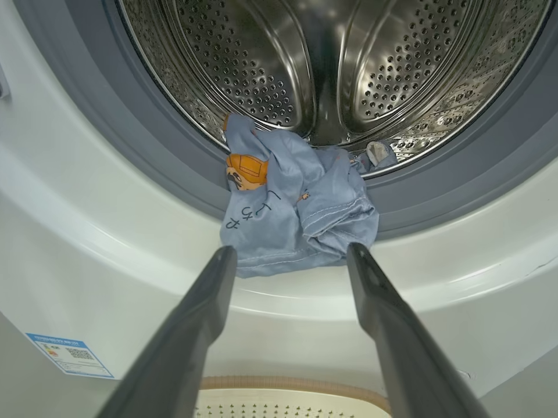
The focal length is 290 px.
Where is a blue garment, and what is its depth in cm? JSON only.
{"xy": [293, 221], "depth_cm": 19.5}
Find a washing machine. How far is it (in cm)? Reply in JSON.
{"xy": [511, 90], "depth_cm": 18.7}
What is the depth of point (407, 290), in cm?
24.3
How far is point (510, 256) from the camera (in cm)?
21.2
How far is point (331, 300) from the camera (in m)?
0.250
